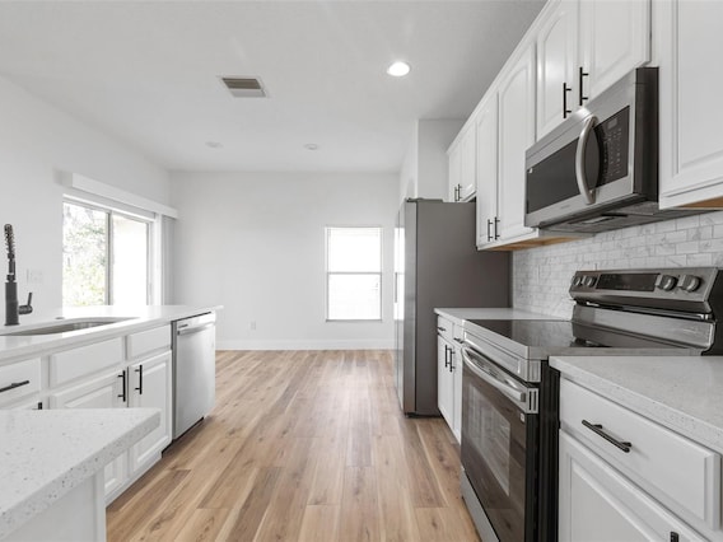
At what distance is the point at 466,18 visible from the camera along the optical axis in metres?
2.36

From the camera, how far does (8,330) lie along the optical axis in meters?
1.95

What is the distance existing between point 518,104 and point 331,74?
154cm

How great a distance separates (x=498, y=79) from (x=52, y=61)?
3.14 meters

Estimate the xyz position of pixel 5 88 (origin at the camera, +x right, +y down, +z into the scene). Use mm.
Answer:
(-2826, -1456, 3320)

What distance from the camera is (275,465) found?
7.83 ft

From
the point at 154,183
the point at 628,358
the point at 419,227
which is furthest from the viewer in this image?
the point at 154,183

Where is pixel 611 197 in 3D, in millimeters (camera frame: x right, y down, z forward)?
(831, -243, 1295)

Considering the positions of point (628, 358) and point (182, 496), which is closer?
point (628, 358)

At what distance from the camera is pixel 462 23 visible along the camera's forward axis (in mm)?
2415

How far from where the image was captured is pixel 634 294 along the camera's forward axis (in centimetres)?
146

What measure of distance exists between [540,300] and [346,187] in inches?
155

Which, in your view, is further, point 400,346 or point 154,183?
point 154,183

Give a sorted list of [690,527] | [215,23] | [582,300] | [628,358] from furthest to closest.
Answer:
[215,23], [582,300], [628,358], [690,527]

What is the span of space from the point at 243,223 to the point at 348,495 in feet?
15.3

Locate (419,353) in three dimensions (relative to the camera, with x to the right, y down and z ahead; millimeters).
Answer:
(455, 636, 3095)

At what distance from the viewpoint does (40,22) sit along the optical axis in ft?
8.32

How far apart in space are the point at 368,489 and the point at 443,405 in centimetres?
94

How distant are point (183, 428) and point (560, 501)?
239cm

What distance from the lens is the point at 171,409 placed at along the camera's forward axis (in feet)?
8.46

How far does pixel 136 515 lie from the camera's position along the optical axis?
6.26ft

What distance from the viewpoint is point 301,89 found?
334cm

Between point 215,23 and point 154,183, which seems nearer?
point 215,23
